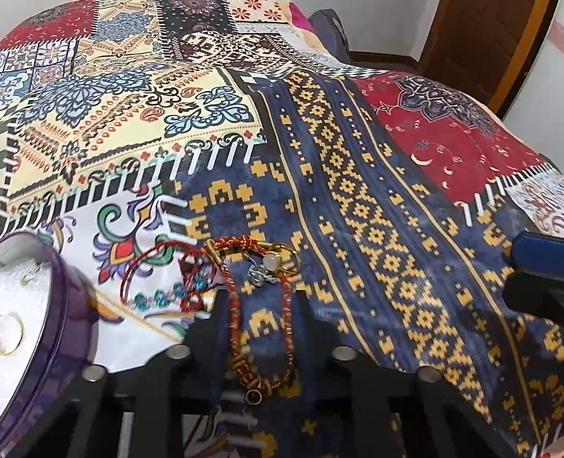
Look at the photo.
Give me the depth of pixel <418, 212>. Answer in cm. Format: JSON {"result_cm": 15.2}
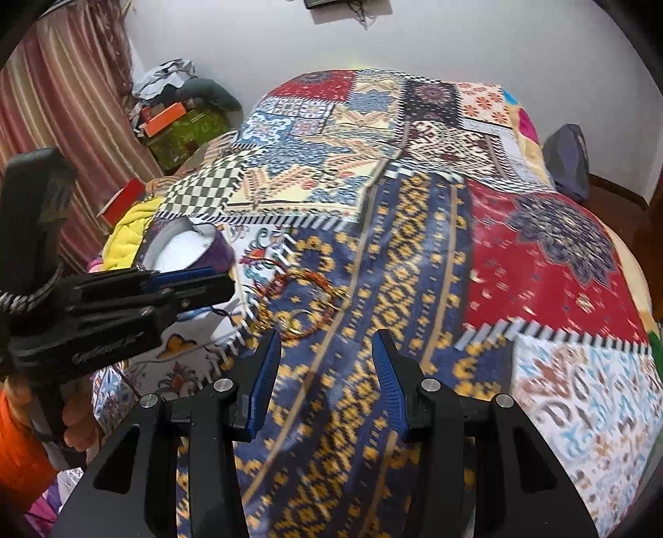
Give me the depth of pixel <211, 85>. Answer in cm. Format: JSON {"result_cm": 115.9}
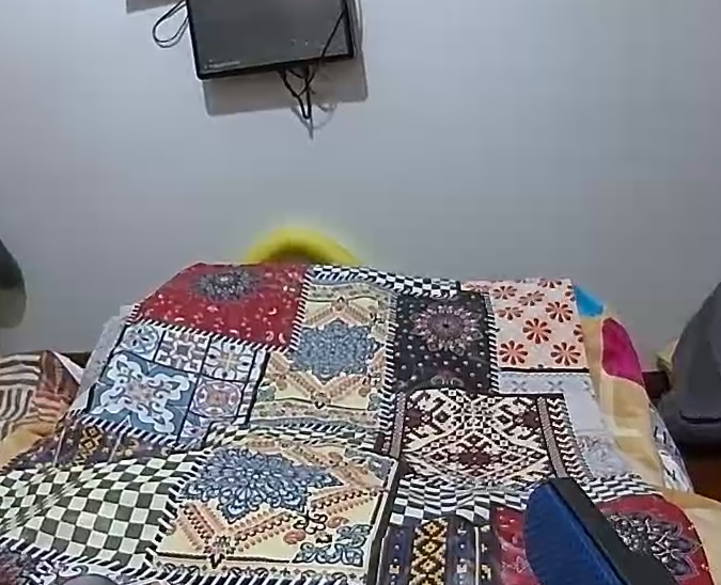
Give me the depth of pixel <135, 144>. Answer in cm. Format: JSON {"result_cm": 164.3}
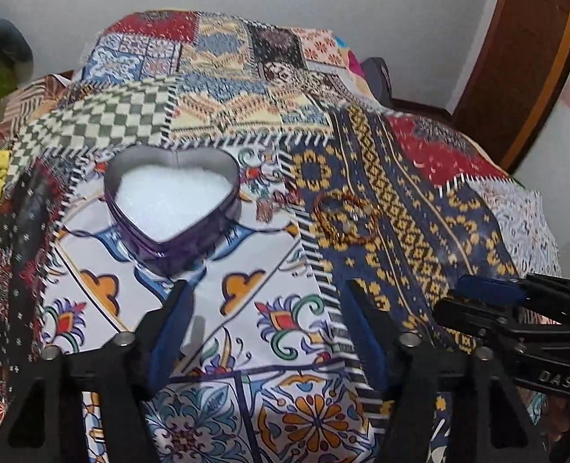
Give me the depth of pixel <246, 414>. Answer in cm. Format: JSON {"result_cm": 11.3}
